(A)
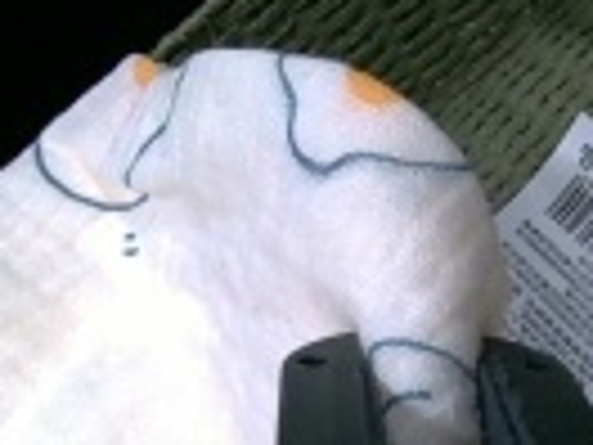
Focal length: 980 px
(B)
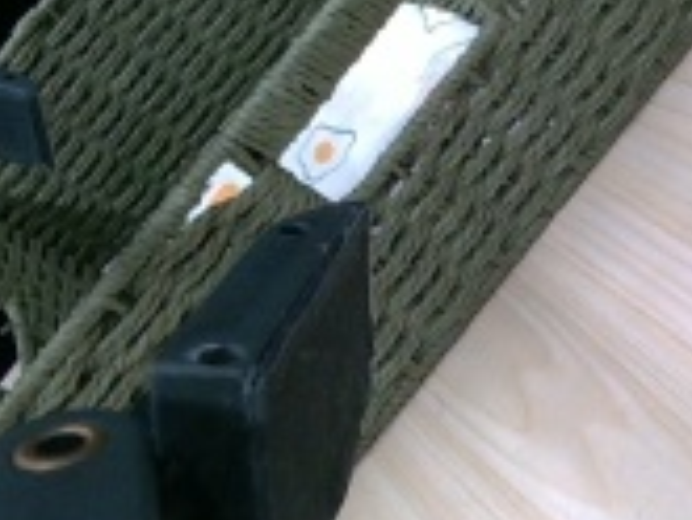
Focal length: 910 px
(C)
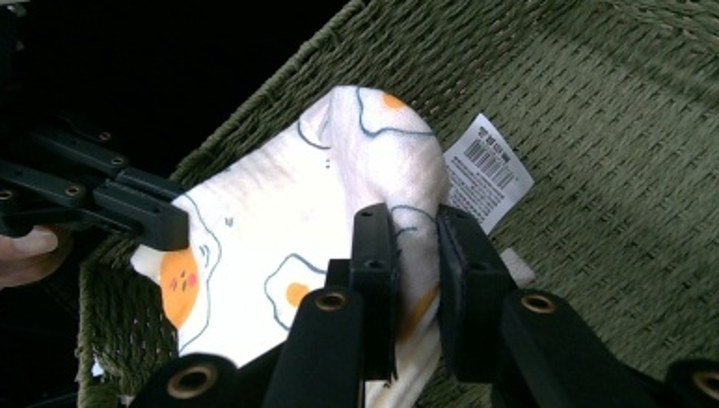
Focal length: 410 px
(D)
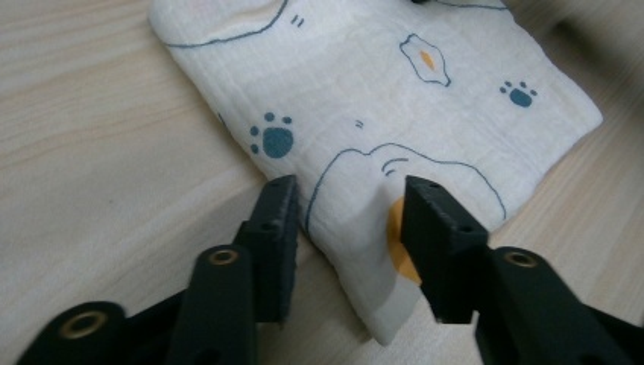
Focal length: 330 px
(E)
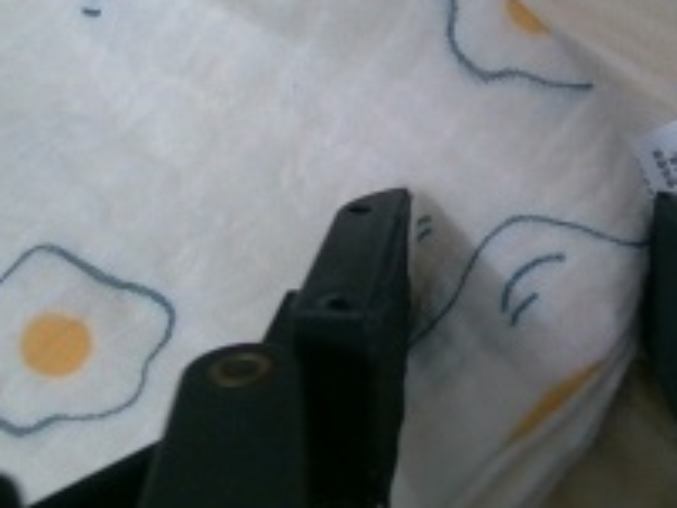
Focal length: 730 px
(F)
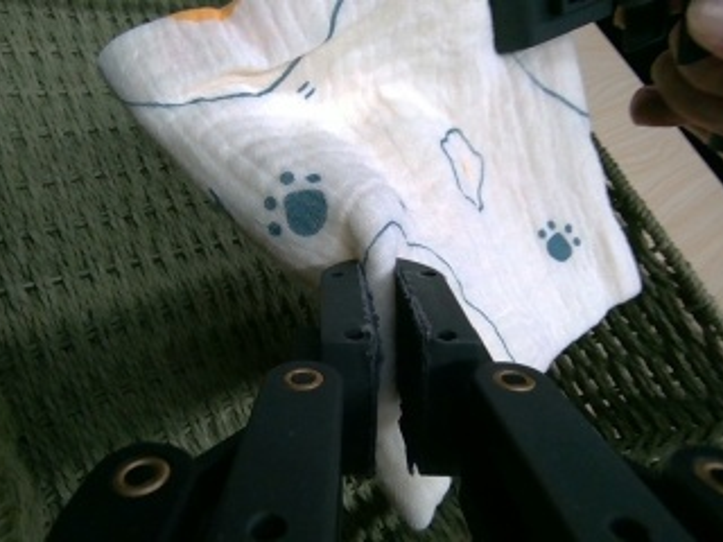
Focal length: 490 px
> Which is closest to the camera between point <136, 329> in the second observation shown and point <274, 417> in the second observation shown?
point <274, 417> in the second observation shown
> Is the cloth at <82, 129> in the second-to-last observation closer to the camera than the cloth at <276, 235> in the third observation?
yes
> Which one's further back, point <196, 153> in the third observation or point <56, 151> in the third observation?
point <196, 153> in the third observation
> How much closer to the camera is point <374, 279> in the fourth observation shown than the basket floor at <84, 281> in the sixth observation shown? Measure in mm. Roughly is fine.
105 mm
